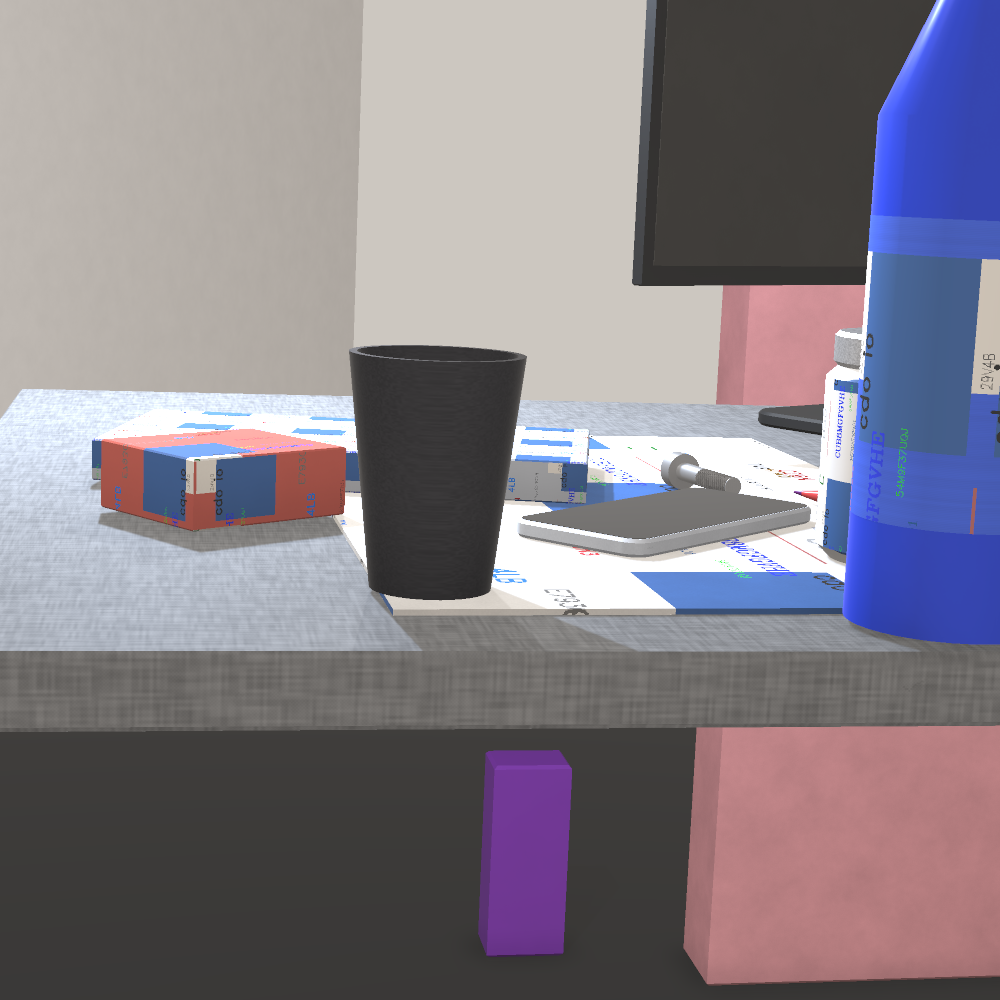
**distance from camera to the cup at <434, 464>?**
70.8 cm.

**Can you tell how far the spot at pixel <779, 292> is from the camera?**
216.7 cm.

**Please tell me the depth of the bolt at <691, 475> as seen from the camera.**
99.7 cm.

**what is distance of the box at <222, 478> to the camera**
84.5 cm.

